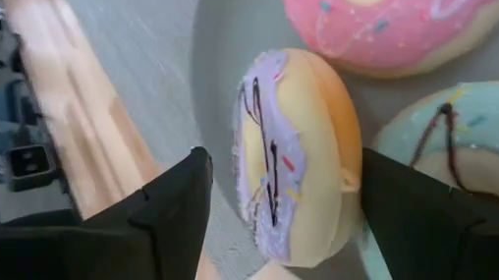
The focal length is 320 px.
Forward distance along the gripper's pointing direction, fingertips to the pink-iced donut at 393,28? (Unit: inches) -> 0.4 in
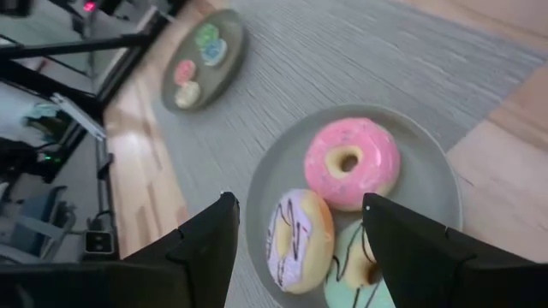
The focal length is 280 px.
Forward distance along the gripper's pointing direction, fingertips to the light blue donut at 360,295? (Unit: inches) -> 2.0 in
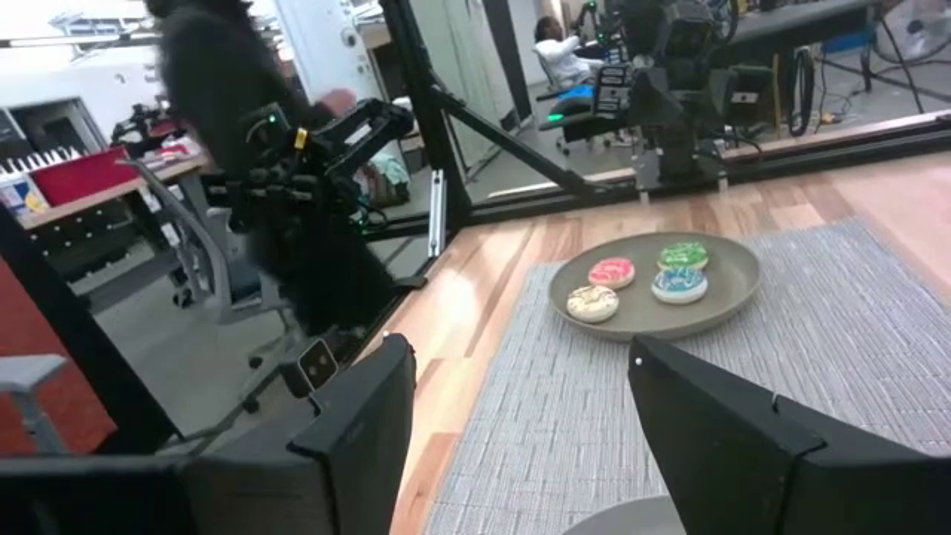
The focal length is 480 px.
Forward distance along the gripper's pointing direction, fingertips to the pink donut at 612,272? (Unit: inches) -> 15.0 in
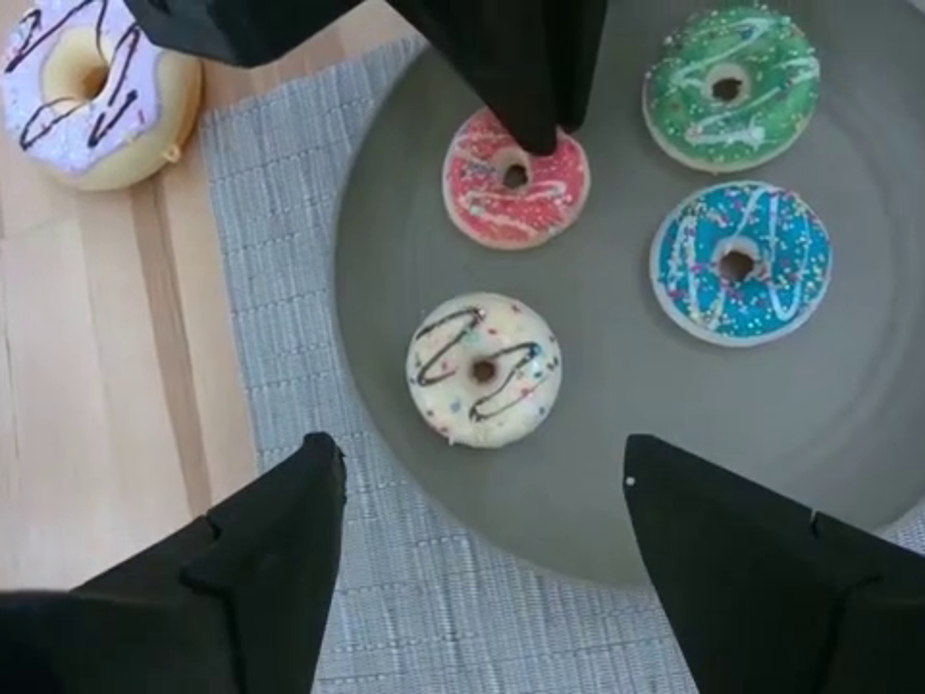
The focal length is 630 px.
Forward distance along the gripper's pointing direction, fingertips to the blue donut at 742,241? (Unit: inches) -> 3.5 in
